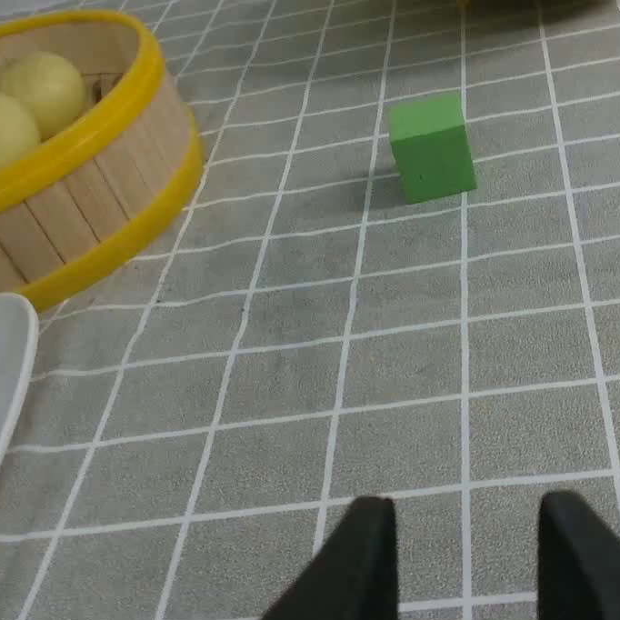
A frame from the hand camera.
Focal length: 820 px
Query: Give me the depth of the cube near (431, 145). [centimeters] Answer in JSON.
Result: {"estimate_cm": 37.8}
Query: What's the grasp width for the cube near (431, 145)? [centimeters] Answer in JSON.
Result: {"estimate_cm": 3.6}
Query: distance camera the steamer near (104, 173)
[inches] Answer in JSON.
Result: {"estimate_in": 15.4}
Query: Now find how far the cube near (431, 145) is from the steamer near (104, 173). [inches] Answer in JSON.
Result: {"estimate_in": 6.1}
